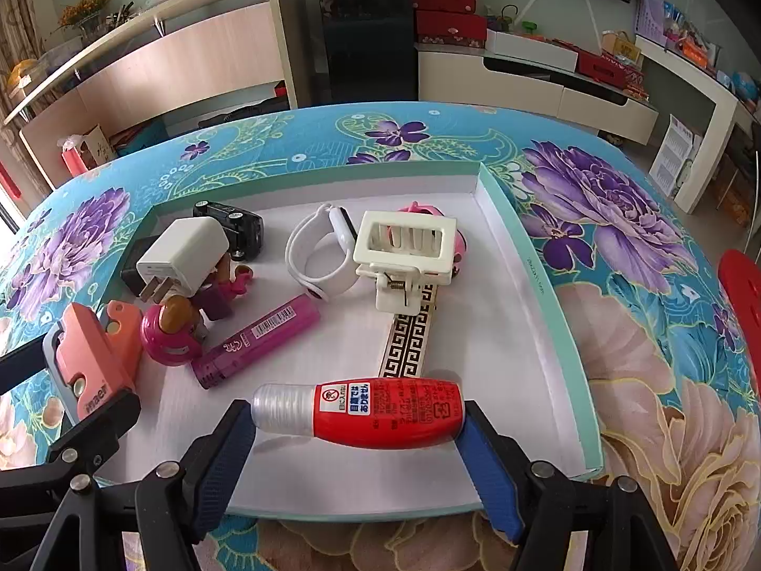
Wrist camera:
Measuring each object's horizontal distance from the right edge of the image, which is farther, the magenta lighter or the patterned strip?
The magenta lighter

Putting the red glue bottle at (x=380, y=414) into the spot the pink toy currently occupies means moving it which way in the image, right or left?
Left

If a box is put right beside the pink toy on its left-hand side in the picture, is it horizontally closer to the patterned strip than the pink toy is?
No

To carry the white charger over to the red glue bottle at (x=380, y=414), should the arm head toward the left side of the frame?
No

